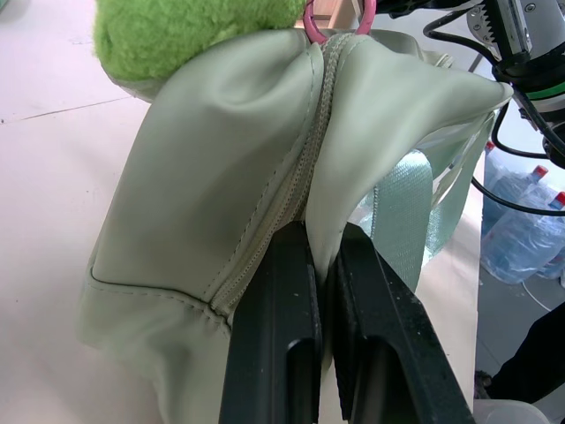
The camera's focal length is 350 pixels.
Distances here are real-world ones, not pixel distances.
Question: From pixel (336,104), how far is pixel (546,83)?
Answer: 24.8 centimetres

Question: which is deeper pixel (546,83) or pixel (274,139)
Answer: pixel (546,83)

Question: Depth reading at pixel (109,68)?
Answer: 8.4 centimetres

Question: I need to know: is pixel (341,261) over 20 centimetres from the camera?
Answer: no

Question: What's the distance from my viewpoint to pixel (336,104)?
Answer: 8.5 centimetres

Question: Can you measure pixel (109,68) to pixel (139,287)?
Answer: 6.2 centimetres

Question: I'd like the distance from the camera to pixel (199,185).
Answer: 9.1 centimetres

